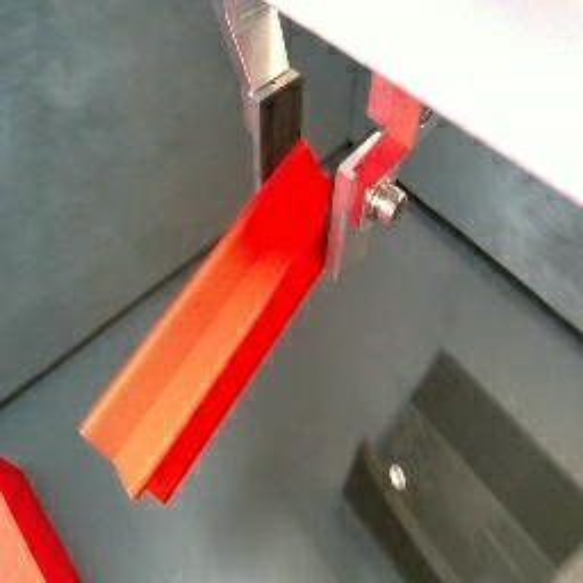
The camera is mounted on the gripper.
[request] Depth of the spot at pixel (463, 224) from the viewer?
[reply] About 35.7 centimetres.
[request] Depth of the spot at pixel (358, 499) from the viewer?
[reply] About 23.1 centimetres.
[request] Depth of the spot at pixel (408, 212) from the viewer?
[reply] About 38.3 centimetres.
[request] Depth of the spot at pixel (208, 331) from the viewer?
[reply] About 12.6 centimetres.
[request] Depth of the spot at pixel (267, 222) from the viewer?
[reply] About 13.5 centimetres.
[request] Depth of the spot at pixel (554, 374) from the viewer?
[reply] About 29.6 centimetres.
